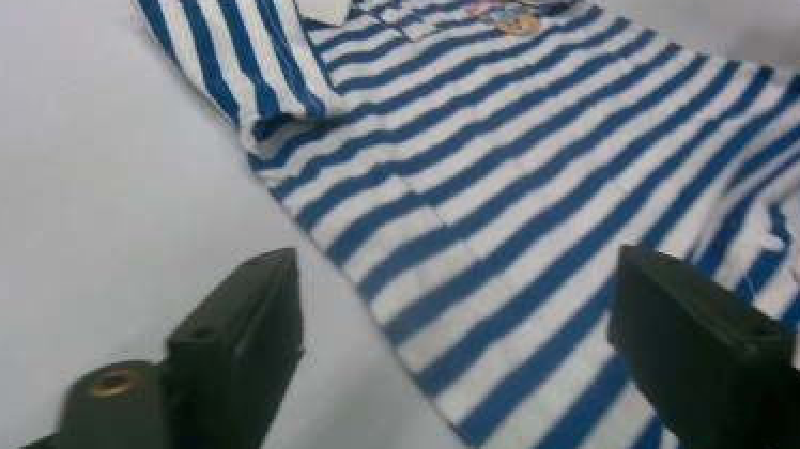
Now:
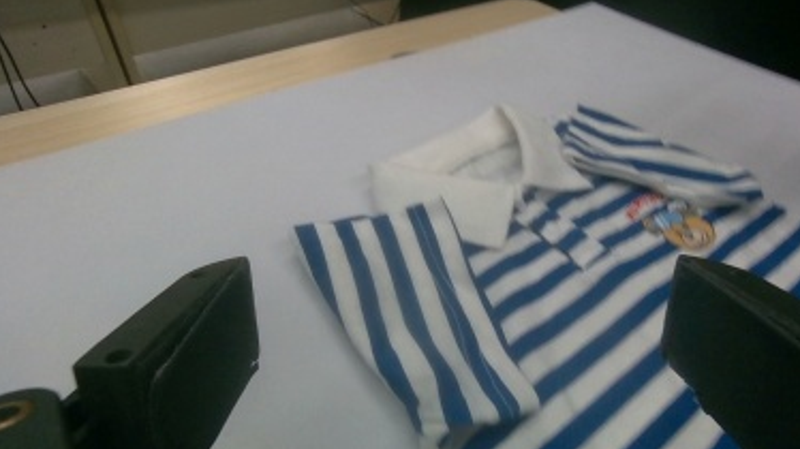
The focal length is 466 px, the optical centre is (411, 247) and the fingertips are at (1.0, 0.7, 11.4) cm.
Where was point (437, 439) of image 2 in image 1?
[251, 125]
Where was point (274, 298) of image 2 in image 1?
[120, 56]
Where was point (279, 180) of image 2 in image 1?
out of view
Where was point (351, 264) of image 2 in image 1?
[190, 21]
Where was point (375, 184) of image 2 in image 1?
out of view
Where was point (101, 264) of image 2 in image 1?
out of view
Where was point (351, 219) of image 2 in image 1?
out of view
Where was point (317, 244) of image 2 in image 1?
[156, 3]
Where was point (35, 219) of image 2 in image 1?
out of view
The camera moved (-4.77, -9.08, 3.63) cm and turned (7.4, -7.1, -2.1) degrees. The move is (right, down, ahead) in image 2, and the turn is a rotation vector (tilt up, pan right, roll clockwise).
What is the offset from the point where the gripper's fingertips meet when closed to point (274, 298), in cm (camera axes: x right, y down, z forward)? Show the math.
In image 1: (120, 56)
Lens distortion: small
Corrected for the turn = (120, 56) rotated by (-7.4, 7.1, 2.1) degrees = (210, 124)
Shift in y = 124 - 298 = -174 px
Pixels from centre = 124 - 247 = -123 px
Depth = (focal length × move down - pixels from centre × move ahead) / shift = (466 × (-9.08) - (-123) × 3.63) / (-174) = (-4231.28 - (-446.49)) / (-174) = -3784.79 / (-174) = 21.8 cm
Right of the camera = (x - centre x) × depth / focal length = (274 - 411) × 21.8 / 466 = -6.4 cm
Down from the camera = (y - centre y) × depth / focal length = (298 - 247) × 21.8 / 466 = 2.4 cm
Offset = (right, down, depth) - fingertips = (-6.4, 2.4, 21.8) - (1.0, 0.7, 11.4) = (-7.4, 1.7, 10.4) cm
Between the fingers? no
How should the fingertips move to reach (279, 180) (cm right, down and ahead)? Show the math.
In image 1: out of view, so can't triangulate
Depth by eye ≈ 26.5 cm
Right of the camera = (x - centre x) × depth / focal length = (279 - 411) × 26.5 / 466 = -7.5 cm
Down from the camera = (y - centre y) × depth / focal length = (180 - 247) × 26.5 / 466 = -3.8 cm
Offset = (right, down, depth) - fingertips = (-7.5, -3.8, 26.5) - (1.0, 0.7, 11.4) = (-8.5, -4.5, 15.1) cm
Between the fingers? no
